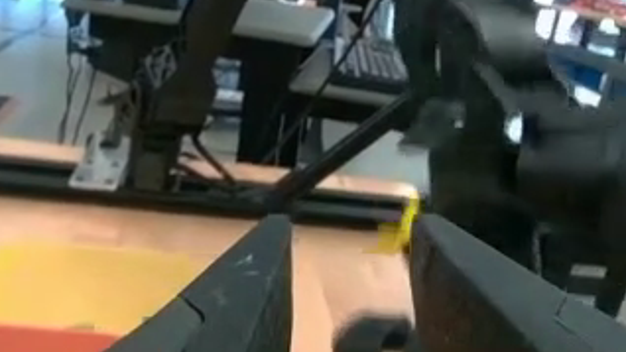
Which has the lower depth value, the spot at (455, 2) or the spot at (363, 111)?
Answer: spot at (455, 2)
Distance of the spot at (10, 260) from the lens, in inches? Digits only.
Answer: 17.0
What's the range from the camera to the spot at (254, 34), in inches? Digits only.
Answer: 43.4
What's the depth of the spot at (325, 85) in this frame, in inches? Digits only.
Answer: 44.9
